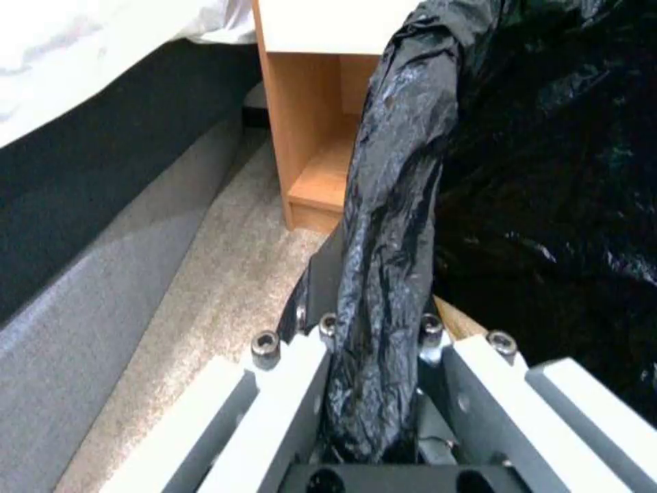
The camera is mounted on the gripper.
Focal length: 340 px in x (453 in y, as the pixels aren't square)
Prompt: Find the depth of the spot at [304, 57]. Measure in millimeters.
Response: 652

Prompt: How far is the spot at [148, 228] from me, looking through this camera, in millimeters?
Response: 562

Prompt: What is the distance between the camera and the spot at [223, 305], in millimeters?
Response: 604

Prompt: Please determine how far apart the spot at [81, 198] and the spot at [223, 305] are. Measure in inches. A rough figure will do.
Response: 10

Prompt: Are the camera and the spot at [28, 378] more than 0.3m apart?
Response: Yep

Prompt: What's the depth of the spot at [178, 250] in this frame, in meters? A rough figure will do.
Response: 0.66

